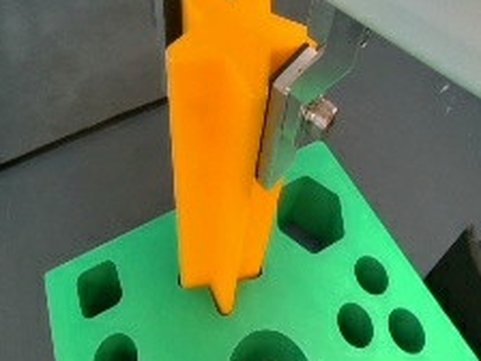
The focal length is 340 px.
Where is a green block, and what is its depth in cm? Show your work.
Location: (361, 349)
Opposite edges: (48, 301), (434, 301)
Apparent size = 434 - 48 = 386 px
True size: about 25.4 cm
Distance = focal length * true size / apparent size = 340 * 25.4 / 386 = 22.4 cm
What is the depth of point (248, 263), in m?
0.21
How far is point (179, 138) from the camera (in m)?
0.14
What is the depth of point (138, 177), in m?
0.34
